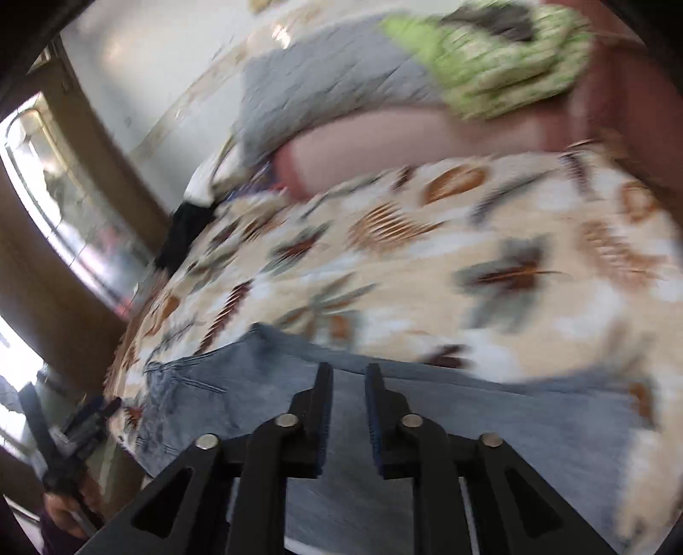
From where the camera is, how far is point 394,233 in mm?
401

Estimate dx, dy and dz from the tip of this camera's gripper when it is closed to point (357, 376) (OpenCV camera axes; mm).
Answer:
(9, 35, 117)

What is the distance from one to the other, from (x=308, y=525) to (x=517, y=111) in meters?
0.764

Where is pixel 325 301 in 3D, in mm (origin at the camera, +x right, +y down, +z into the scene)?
(-29, 0, 366)

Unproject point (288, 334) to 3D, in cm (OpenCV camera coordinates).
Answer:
(-7.5, 4.2, 33.2)

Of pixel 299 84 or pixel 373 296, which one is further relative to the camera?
pixel 299 84

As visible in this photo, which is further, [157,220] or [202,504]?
[157,220]

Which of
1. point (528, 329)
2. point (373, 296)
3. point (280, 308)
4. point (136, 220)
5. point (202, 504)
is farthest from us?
point (136, 220)

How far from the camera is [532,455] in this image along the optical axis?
0.133m

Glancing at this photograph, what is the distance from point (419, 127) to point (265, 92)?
0.426 metres

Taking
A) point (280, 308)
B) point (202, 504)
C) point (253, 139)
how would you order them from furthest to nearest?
point (253, 139) → point (280, 308) → point (202, 504)

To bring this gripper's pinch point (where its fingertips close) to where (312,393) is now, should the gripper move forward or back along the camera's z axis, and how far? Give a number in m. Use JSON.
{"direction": "back", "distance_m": 0.033}

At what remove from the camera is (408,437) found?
2.82 inches

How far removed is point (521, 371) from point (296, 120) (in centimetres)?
68.1

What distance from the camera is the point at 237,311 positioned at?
17.27 inches

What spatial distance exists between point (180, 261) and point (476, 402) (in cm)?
89.1

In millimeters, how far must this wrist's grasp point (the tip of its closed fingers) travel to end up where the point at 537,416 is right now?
156

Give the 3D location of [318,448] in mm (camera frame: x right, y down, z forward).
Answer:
(-9, 45, 72)

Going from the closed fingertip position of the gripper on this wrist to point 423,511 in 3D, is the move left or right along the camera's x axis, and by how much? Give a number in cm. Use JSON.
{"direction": "right", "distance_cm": 1.7}

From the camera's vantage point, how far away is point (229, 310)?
0.451 m

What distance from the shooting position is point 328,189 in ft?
2.115

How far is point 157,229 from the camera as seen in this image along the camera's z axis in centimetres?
107.1

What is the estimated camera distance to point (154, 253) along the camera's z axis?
1067mm

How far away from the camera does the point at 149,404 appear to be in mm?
335

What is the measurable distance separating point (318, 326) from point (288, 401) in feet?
0.368

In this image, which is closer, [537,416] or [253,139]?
[537,416]

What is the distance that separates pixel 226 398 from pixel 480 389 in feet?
0.926
